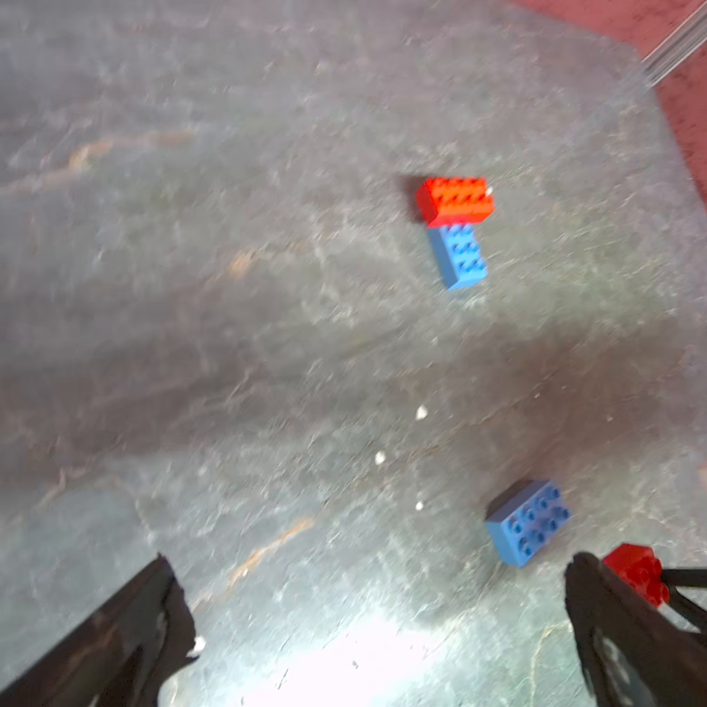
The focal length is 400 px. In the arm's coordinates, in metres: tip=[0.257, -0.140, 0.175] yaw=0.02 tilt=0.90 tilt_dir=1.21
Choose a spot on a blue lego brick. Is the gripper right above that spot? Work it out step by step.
Blue lego brick: at (527, 521)
Spot straight below the gripper: (256, 531)
Offset right in the image ≈ 0.192 m
Offset up in the image ≈ 0.002 m
Image right, in the arm's axes = (cos(yaw), sin(yaw)) = (cos(0.02), sin(0.02)) = (1.000, 0.020)
Image up, in the arm's axes = (-sin(yaw), cos(yaw)) = (-0.020, 1.000)
Move = offset right · image right + offset up · image up = 0.192 · (1.000, 0.020) + 0.002 · (-0.020, 1.000) = (0.192, 0.006) m
Target = tip + move = (0.257, -0.140) + (0.192, 0.006) = (0.449, -0.134) m
Distance to move = √(0.192² + 0.006²) = 0.192 m
Lined up (within 0.02 m)? 0.192 ≥ 0.02, so no
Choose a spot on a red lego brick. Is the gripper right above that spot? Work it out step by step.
Red lego brick: at (453, 200)
Spot straight below the gripper: (256, 531)
Offset right in the image ≈ 0.132 m
Offset up in the image ≈ 0.237 m
Image right, in the arm's axes = (cos(yaw), sin(yaw)) = (cos(0.02), sin(0.02)) = (1.000, 0.020)
Image up, in the arm's axes = (-sin(yaw), cos(yaw)) = (-0.020, 1.000)
Move = offset right · image right + offset up · image up = 0.132 · (1.000, 0.020) + 0.237 · (-0.020, 1.000) = (0.127, 0.240) m
Target = tip + move = (0.257, -0.140) + (0.127, 0.240) = (0.384, 0.100) m
Distance to move = √(0.127² + 0.240²) = 0.272 m
Lined up (within 0.02 m)? 0.272 ≥ 0.02, so no
